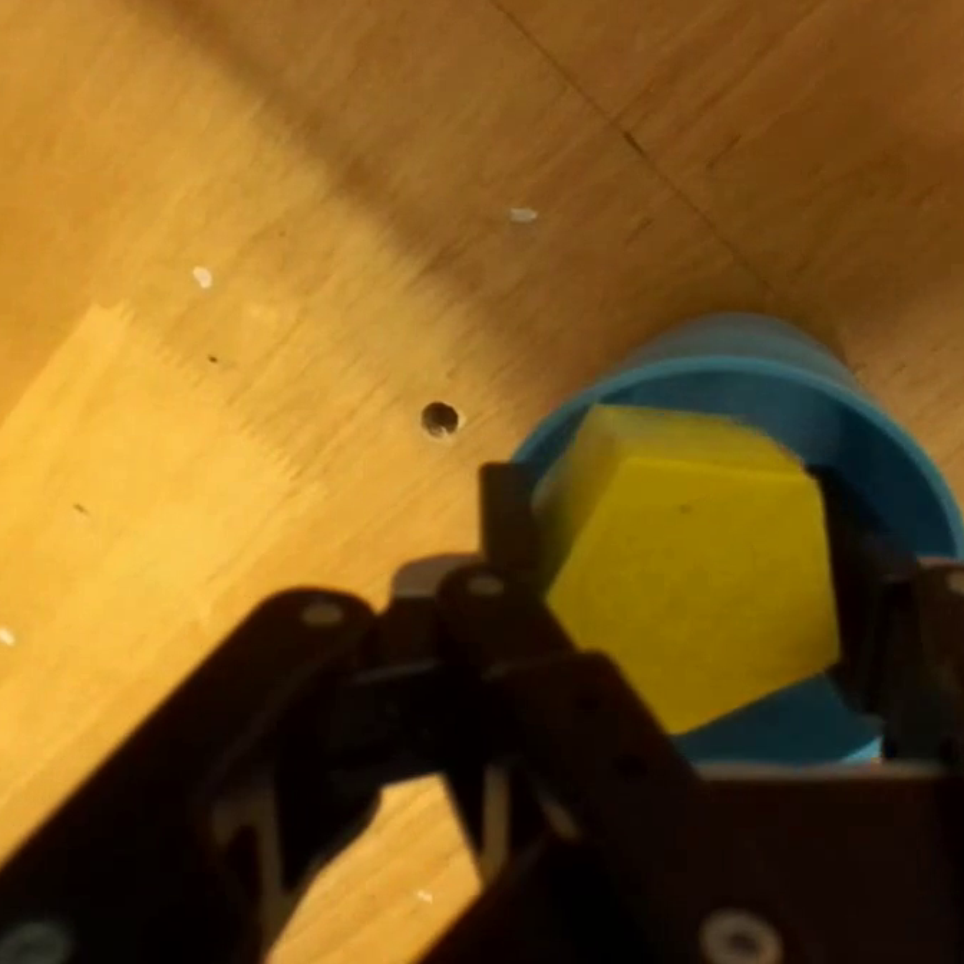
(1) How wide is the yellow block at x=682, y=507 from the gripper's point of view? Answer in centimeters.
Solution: 3.8 cm wide.
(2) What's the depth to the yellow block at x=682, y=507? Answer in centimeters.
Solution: Close to 14.0 cm.
